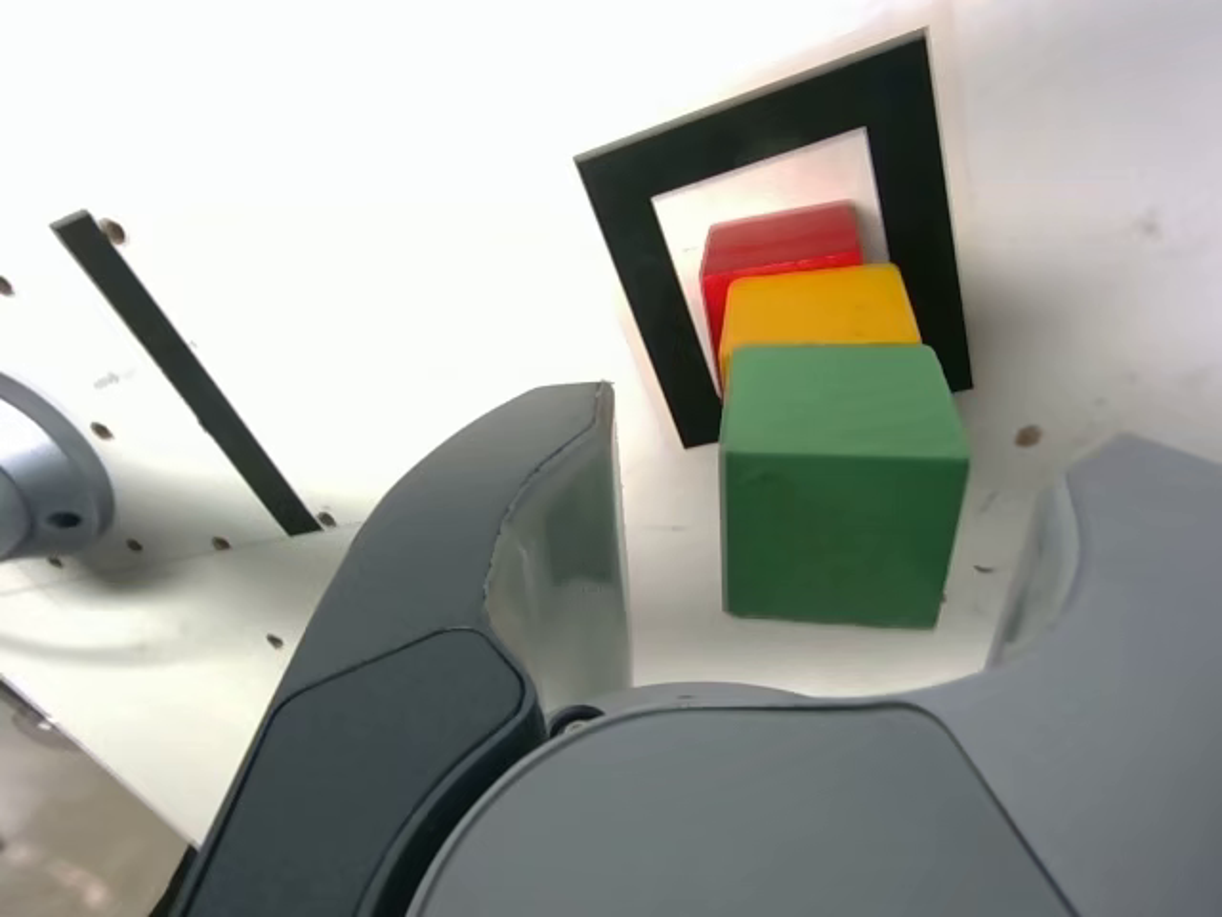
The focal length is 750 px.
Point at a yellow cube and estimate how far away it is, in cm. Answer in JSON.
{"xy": [846, 304], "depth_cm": 16.4}
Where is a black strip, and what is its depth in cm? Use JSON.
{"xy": [117, 281], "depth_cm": 27.4}
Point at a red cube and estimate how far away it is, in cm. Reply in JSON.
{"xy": [808, 237], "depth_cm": 19.5}
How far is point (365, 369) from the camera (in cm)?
27.6
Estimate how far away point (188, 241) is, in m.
0.26
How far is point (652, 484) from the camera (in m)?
0.28
